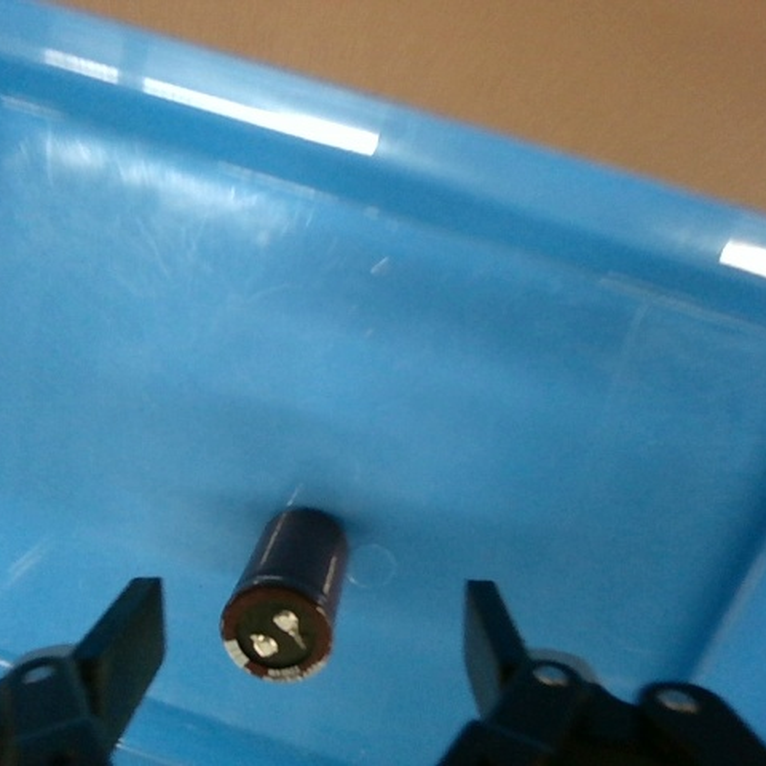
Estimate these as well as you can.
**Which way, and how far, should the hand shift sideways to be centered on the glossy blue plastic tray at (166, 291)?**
Left: 0.046 meters.

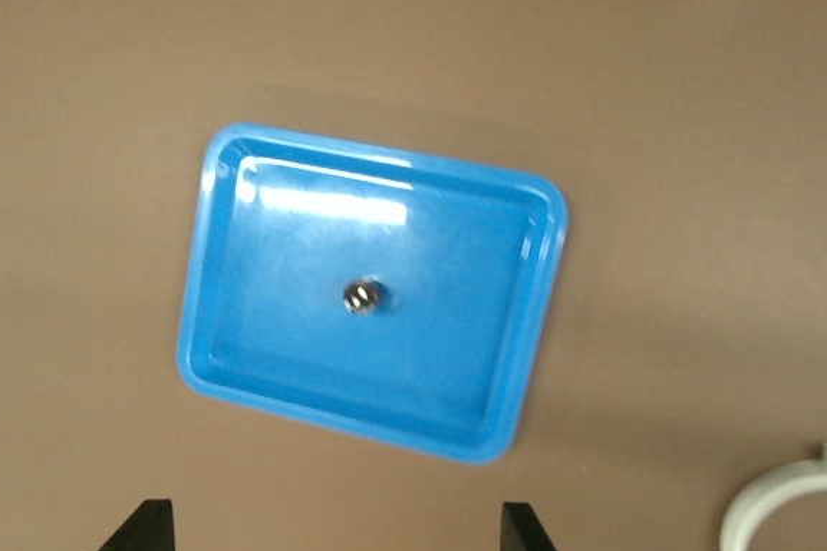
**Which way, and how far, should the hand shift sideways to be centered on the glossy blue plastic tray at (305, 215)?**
Left: 0.055 meters.

